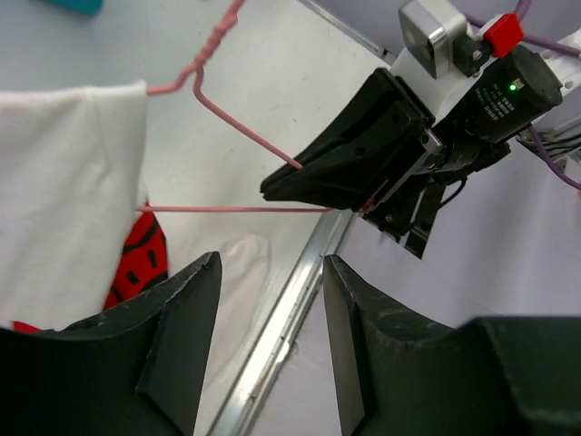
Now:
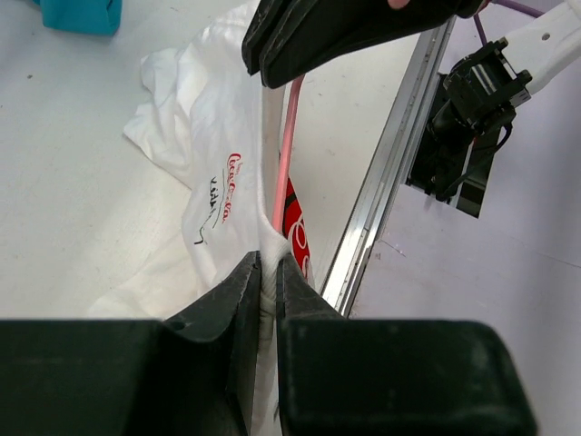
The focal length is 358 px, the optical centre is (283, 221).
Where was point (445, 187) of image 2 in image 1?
[396, 226]
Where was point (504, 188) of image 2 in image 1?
[445, 235]
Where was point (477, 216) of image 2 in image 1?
[420, 258]
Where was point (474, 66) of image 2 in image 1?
moved
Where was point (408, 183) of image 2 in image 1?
[364, 217]
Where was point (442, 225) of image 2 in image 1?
[390, 261]
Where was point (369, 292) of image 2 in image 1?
[318, 317]
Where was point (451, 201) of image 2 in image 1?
[400, 240]
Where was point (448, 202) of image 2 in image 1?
[397, 240]
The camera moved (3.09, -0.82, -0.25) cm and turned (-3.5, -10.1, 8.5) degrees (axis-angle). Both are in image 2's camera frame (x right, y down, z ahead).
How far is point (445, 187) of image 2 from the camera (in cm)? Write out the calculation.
Match in image 1: (396, 226)
Lens distortion: small
Corrected for the turn = (396, 226) rotated by (3.5, 10.1, -8.5) degrees = (468, 181)
Parallax in x = 468 - 445 = 23 px
Pixels from centre = 468 - 283 = 185 px
Depth = (focal length * move right - pixels from centre * move ahead) / parallax = (358 * 3.09 - 185 * (-0.25)) / 23 = (1106.22 - (-46.25)) / 23 = 1152.47 / 23 = 50.1 cm
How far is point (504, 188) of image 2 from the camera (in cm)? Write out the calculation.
Match in image 1: (445, 235)
Lens distortion: small
Corrected for the turn = (445, 235) rotated by (3.5, 10.1, -8.5) degrees = (527, 182)
Parallax in x = 527 - 504 = 23 px
Pixels from centre = 527 - 283 = 244 px
Depth = (focal length * move right - pixels from centre * move ahead) / parallax = (358 * 3.09 - 244 * (-0.25)) / 23 = (1106.22 - (-61)) / 23 = 1167.22 / 23 = 50.7 cm
